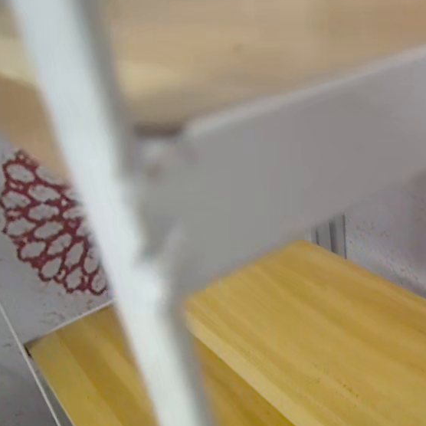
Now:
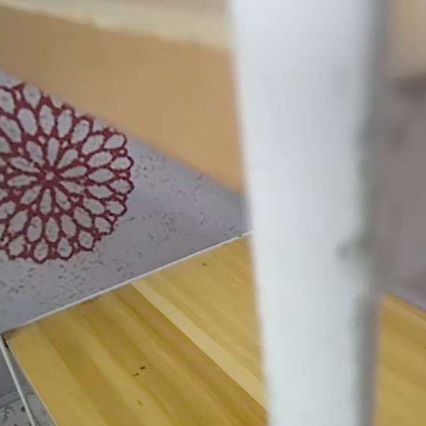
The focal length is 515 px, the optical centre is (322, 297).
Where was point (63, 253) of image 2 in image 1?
hidden
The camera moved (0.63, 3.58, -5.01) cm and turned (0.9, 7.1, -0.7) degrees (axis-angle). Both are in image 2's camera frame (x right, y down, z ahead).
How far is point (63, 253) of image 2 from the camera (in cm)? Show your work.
Same point in image 1: hidden, so can't triangulate
Estimated depth ≈ 55.3 cm
